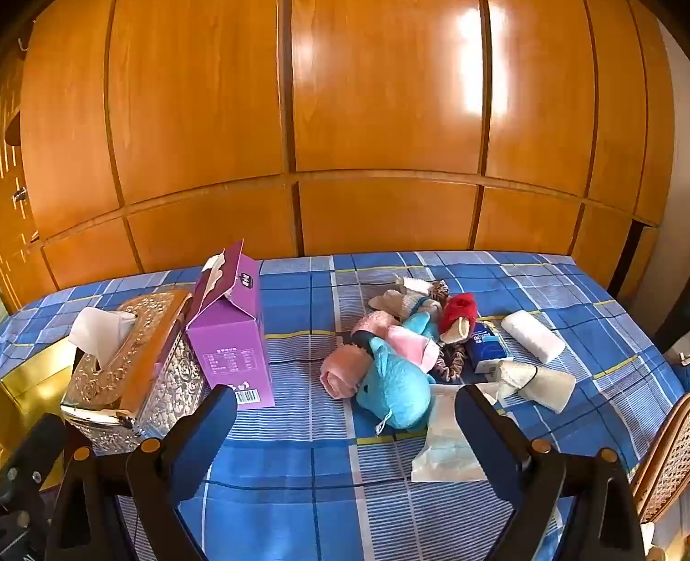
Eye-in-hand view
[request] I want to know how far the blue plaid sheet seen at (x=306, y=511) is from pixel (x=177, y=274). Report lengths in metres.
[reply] 0.493
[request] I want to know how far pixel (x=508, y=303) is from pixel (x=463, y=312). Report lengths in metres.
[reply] 0.177
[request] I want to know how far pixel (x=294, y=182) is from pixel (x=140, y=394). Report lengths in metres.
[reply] 0.431
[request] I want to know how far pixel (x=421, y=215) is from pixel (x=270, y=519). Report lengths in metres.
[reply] 0.552
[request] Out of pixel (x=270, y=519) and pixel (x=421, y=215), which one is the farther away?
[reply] pixel (x=421, y=215)
